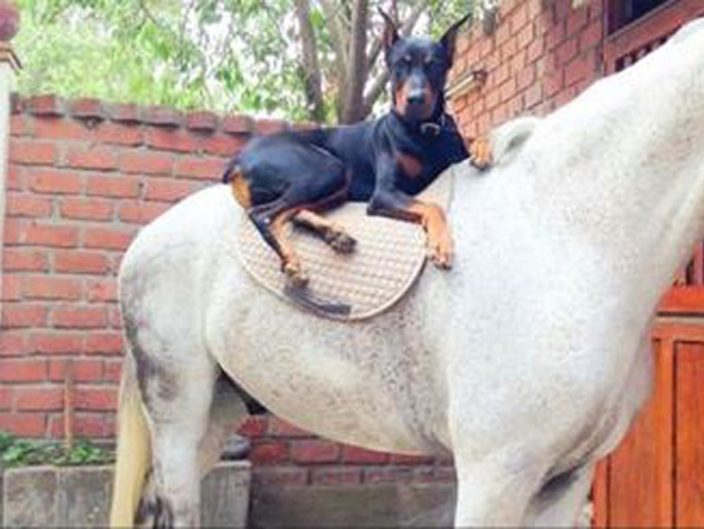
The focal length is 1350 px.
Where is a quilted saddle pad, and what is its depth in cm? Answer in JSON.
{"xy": [351, 271], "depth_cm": 372.7}
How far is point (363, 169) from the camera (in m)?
3.968
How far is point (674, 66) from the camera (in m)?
3.492
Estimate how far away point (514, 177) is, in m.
3.687
